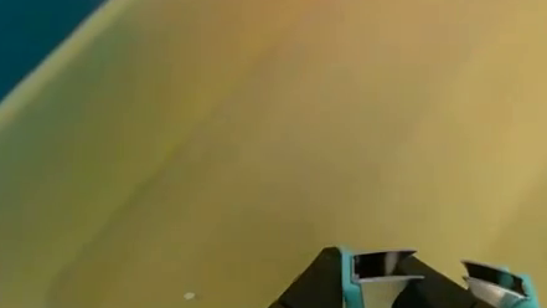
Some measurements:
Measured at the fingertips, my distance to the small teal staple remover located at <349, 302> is 2.1 cm.
